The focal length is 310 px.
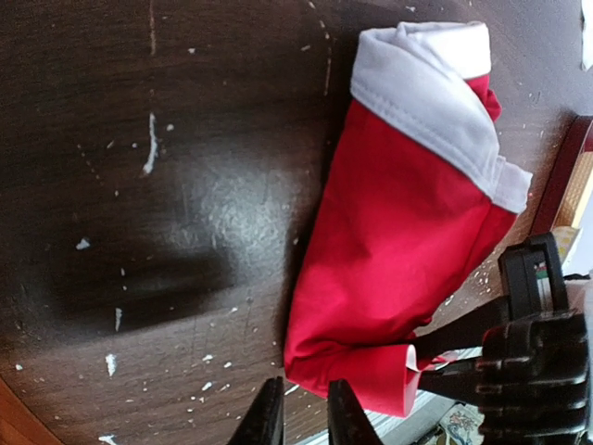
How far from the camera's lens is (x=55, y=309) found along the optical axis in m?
0.073

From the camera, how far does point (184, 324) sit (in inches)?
4.10

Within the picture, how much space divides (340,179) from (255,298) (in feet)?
0.182

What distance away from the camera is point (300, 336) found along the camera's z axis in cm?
12.7

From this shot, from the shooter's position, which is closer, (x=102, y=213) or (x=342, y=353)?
(x=102, y=213)

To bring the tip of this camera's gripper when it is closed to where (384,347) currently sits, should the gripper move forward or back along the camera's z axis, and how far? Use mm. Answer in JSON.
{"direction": "forward", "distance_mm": 31}

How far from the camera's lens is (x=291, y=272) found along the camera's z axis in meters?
0.122

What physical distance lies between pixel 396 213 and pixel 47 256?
0.354ft

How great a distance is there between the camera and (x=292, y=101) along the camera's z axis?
0.090m

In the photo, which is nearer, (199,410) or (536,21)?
(199,410)

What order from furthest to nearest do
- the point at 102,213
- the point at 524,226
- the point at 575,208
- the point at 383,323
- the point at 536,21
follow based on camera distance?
the point at 575,208, the point at 524,226, the point at 536,21, the point at 383,323, the point at 102,213

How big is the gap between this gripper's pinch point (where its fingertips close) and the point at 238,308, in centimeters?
4.1

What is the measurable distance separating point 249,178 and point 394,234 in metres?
0.050

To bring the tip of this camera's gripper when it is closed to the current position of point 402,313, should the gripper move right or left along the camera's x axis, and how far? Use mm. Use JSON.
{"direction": "right", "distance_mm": 40}

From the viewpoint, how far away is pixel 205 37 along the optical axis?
0.221 ft

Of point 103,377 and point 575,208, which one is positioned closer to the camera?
point 103,377

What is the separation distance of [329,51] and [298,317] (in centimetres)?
9.9

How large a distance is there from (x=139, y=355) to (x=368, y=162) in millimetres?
106

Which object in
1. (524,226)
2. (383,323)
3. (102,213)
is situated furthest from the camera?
(524,226)

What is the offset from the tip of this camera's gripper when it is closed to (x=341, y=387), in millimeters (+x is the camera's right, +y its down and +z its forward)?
(10, -7, -11)

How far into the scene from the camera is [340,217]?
0.108 metres

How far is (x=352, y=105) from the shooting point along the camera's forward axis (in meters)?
0.096

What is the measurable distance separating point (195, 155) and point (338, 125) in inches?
1.97

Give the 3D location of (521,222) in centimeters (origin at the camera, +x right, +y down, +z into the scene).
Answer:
(23.4, -1.0, 28.3)

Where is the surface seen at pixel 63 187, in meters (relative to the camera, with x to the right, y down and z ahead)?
(-0.063, -0.011, 0.063)

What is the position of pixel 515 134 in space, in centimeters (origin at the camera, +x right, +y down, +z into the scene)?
(15.8, -7.3, 19.1)

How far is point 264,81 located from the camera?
82 millimetres
